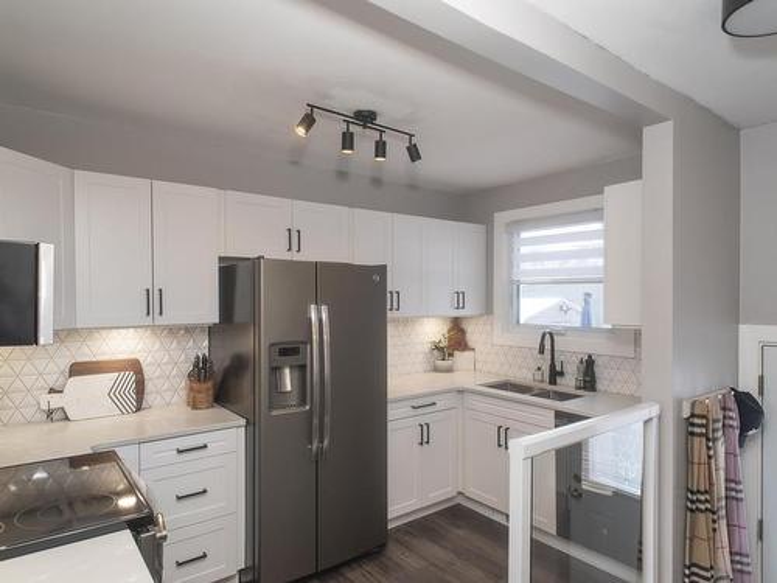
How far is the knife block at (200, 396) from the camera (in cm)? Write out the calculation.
Opposite edges: (200, 381), (200, 409)
Physical span ≈ 16.9 cm
Apparent span = 409 - 381 = 28 px
Focal length ≈ 470 px
Distance from the camera = focal length · physical span / apparent span = 470 · 16.9 / 28 = 283.7 cm
